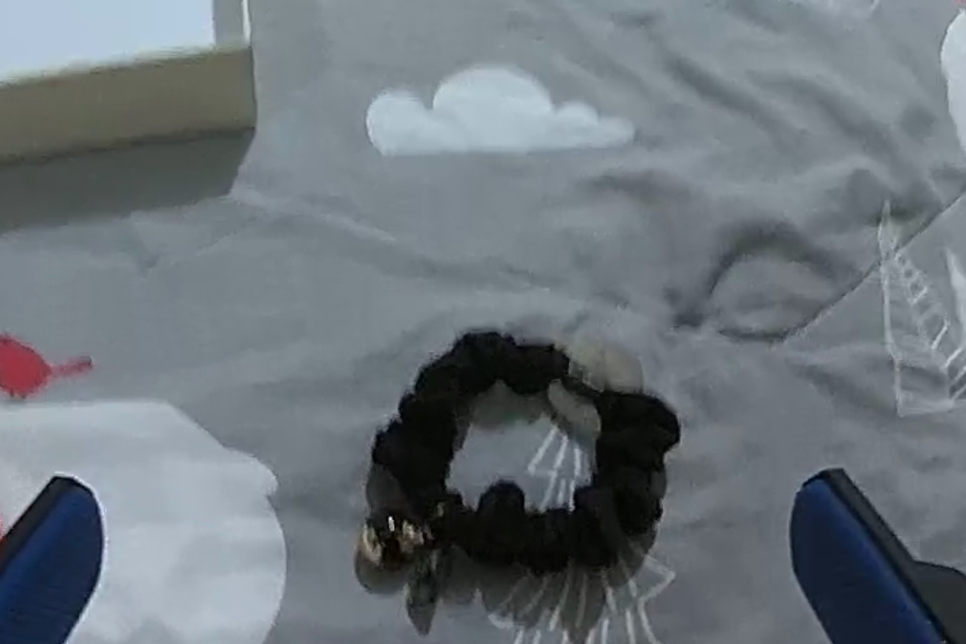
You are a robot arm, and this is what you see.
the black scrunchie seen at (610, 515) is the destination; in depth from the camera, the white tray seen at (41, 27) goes closer
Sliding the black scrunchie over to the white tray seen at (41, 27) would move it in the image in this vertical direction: up.
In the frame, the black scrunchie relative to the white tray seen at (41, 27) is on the right.
